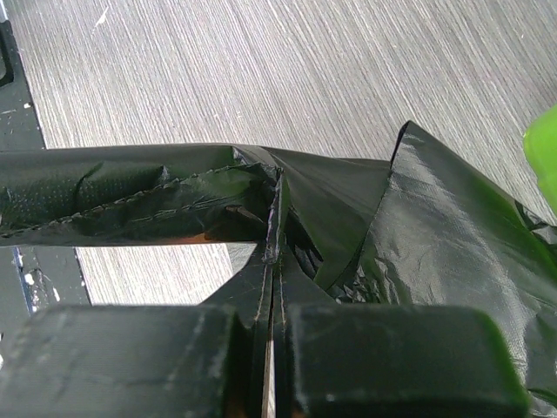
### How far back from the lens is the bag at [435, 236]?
About 25.7 cm.

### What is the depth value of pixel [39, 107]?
About 34.8 cm.

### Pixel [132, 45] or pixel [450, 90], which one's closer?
Pixel [450, 90].

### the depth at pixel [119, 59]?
About 33.9 cm.

